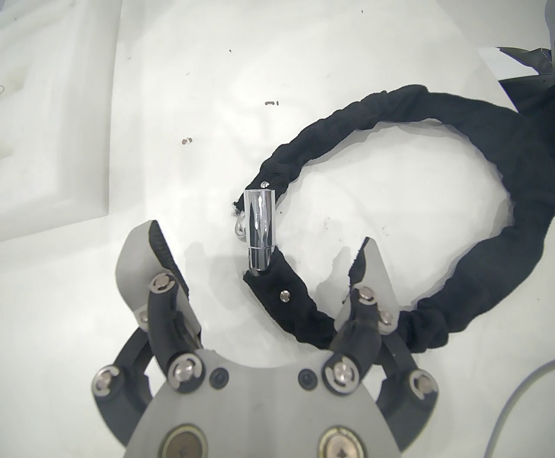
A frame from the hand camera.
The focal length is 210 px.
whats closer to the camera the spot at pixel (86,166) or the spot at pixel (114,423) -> the spot at pixel (114,423)
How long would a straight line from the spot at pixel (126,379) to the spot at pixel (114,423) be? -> 0.013 m
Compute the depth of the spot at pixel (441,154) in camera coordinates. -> 0.151 m
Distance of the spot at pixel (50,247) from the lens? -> 0.166 m
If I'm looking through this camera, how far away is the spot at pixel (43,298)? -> 0.156 m
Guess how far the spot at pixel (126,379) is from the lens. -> 0.067 m
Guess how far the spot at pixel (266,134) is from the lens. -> 0.169 m
